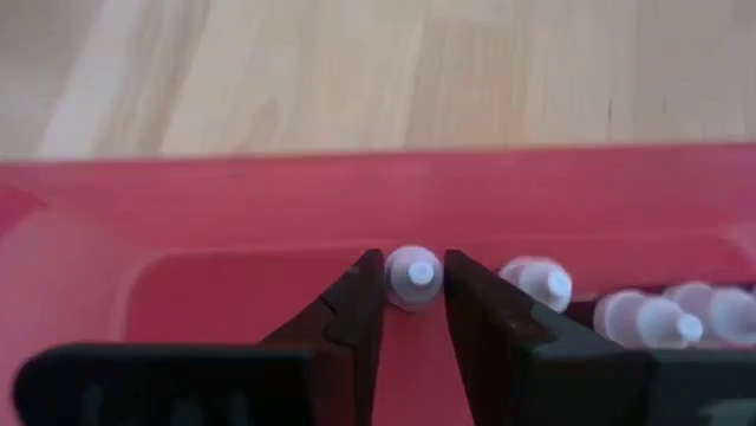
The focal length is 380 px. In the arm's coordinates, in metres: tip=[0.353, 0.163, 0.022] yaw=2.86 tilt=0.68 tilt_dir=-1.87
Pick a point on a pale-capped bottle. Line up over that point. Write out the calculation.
Pale-capped bottle: pixel (412, 276)
Going straight down, the gripper lands at: (414, 277)
Error right in the picture: about -0.002 m
Error up in the picture: about -0.002 m
Picture right, in the arm's axes = (cos(yaw), sin(yaw)) = (cos(2.86), sin(2.86)) = (-0.961, 0.278)
Picture up, in the arm's axes = (-sin(yaw), cos(yaw)) = (-0.278, -0.961)
Move = error right * picture right + error up * picture up = -0.002 * (-0.961, 0.278) + (-0.002) * (-0.278, -0.961) = (0.002, 0.001) m
Target = tip + move = (0.353, 0.163) + (0.002, 0.001) = (0.355, 0.164) m
Distance to move = sqrt(0.002^2 + 0.001^2) = 0.002 m
Lined up to begin with (within 0.02 m)? 0.002 < 0.02, so yes
